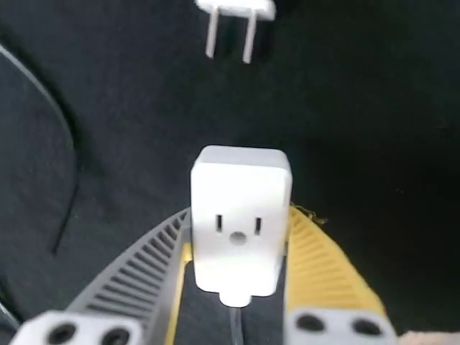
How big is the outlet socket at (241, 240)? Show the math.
Physical span ≈ 5.9 cm
Edge pixels: (241, 147), (241, 307)
Span in the image = 307 - 147 = 160 px
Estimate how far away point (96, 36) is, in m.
0.133
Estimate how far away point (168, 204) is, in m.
0.142
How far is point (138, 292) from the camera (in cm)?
8.6
